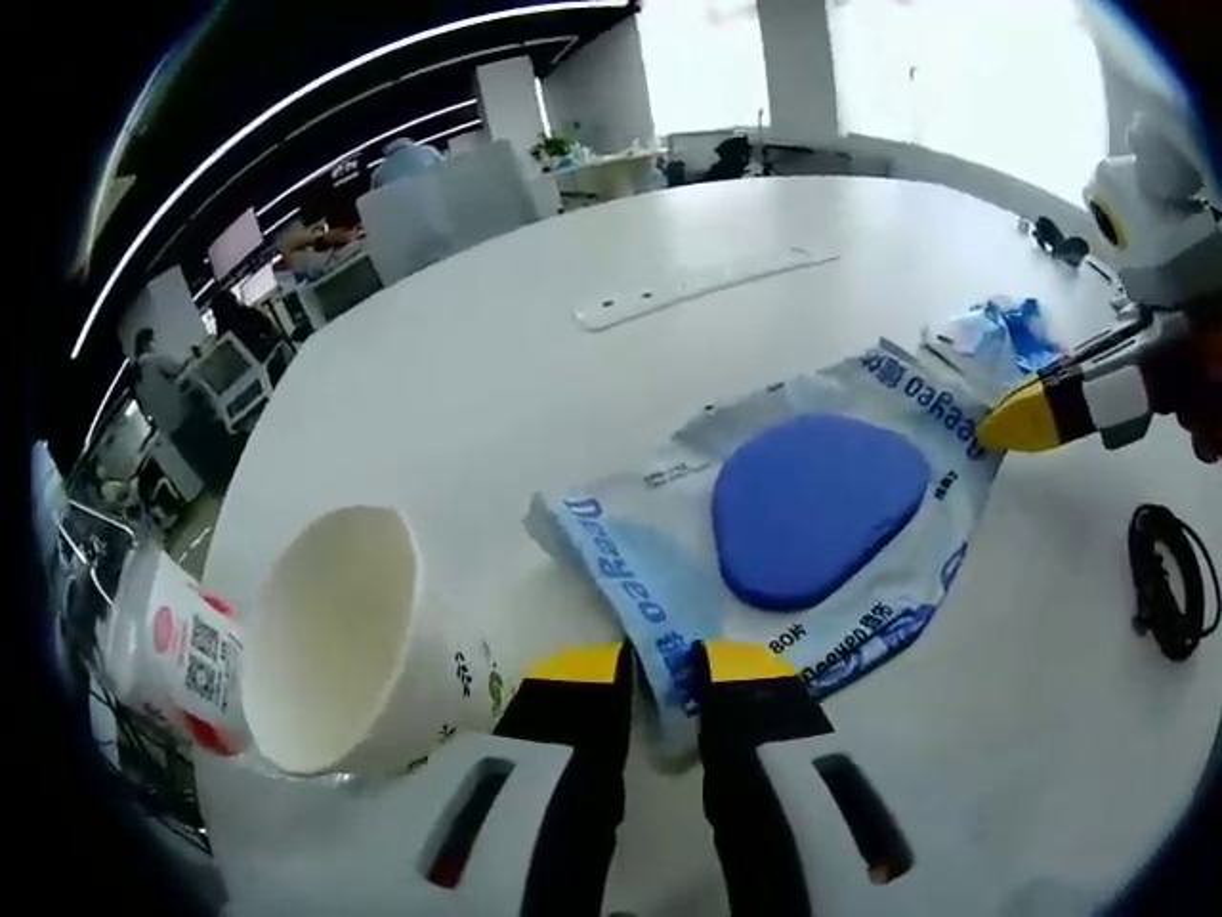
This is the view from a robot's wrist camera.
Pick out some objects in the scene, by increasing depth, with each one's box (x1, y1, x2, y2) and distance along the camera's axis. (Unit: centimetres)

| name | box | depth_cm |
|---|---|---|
| white plastic strip | [575, 246, 838, 332] | 32.0 |
| white chair | [357, 139, 538, 287] | 78.3 |
| white chair | [296, 245, 384, 331] | 139.3 |
| green potted plant | [531, 134, 573, 170] | 237.2 |

